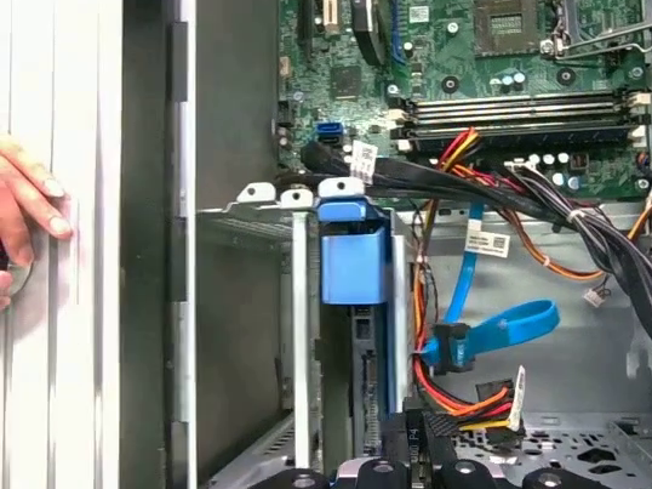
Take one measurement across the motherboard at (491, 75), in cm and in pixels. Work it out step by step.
True size ≈ 24.3 cm
Edges: (280, 72), (648, 78)
Apparent size = √((648 − 280)² + (78 − 72)²) = 368 px
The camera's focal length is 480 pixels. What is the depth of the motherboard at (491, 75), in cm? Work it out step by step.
Distance from the camera = focal length × true size / apparent size = 480 × 24.3 / 368 = 31.7 cm
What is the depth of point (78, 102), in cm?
38.2
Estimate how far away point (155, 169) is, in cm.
17.7
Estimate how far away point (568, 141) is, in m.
0.297
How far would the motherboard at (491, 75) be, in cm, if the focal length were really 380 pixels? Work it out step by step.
Distance from the camera = focal length × true size / apparent size = 380 × 24.3 / 368 = 25.1 cm
